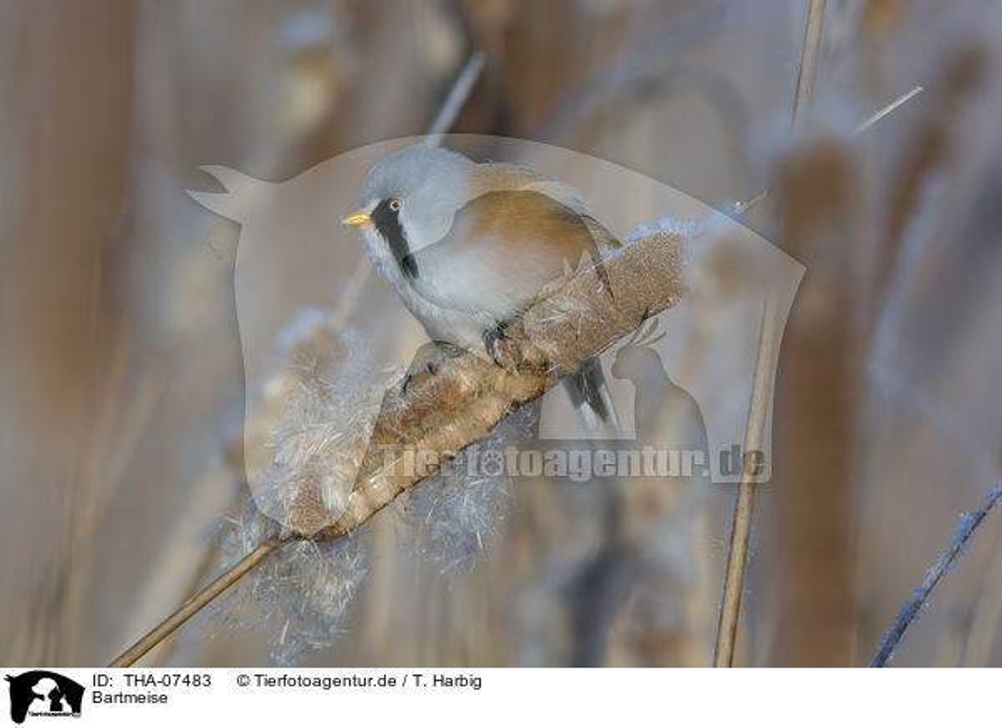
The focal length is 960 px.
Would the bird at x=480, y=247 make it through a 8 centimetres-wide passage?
Yes

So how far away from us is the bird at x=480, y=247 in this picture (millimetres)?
298

